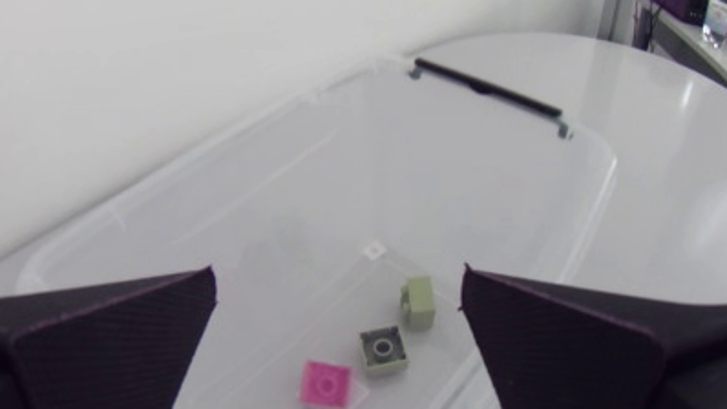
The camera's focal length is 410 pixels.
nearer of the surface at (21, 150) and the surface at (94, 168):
The surface at (21, 150)
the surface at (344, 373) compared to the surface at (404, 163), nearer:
The surface at (344, 373)
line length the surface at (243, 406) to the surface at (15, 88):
15.0 in
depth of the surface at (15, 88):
12.0 in
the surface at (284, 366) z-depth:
11.9 in
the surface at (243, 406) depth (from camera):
10.9 in
